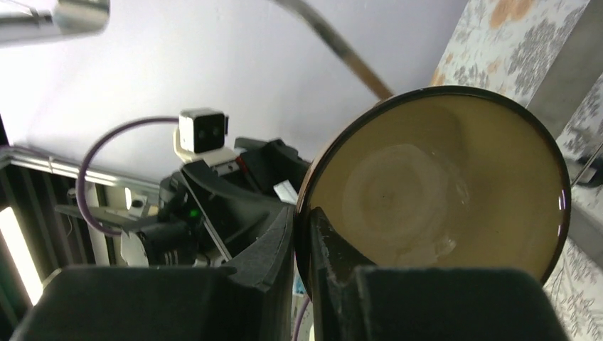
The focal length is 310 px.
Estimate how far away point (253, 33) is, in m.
0.578
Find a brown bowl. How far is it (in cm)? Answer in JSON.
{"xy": [436, 182], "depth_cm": 17.6}
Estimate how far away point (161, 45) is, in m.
0.608
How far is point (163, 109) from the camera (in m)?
0.685
